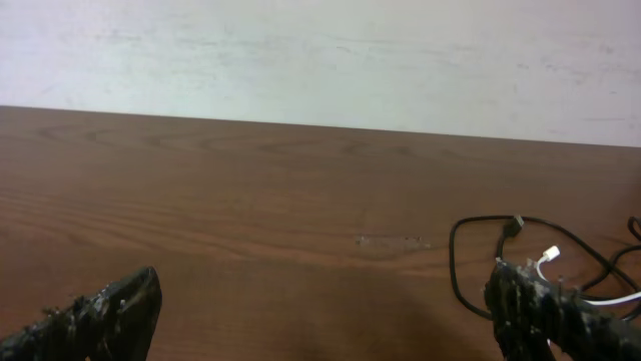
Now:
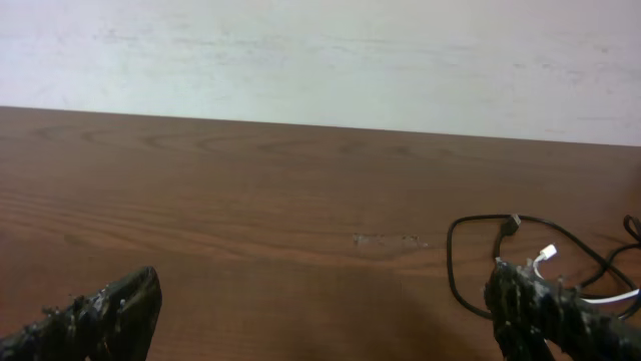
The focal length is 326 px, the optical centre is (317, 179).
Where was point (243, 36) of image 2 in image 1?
[246, 36]
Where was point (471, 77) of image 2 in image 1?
[473, 78]
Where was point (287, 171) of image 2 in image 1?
[290, 172]
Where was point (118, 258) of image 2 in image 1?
[121, 257]
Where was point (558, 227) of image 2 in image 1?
[561, 228]
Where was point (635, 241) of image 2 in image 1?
[639, 242]
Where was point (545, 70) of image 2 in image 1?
[548, 71]
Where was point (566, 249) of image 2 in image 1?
[569, 250]
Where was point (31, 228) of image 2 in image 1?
[34, 227]
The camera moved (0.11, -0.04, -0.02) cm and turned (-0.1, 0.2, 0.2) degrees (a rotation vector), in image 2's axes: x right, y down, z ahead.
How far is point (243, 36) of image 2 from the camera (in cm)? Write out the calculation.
Same point in image 1: (246, 36)
Lens distortion: small
With the camera's turn undone = (246, 36) rotated by (0.1, -0.2, -0.2) degrees = (244, 35)
Shift in x = 244 - 243 = 1 px, too small to triangulate
Depth by eye ≈ 54.9 cm
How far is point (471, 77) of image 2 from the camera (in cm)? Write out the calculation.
Same point in image 1: (473, 78)
Lens distortion: small
With the camera's turn undone = (473, 78) rotated by (0.1, -0.2, -0.2) degrees = (471, 77)
Shift in x = 471 - 471 = 0 px, too small to triangulate
Depth by eye ≈ 54.9 cm
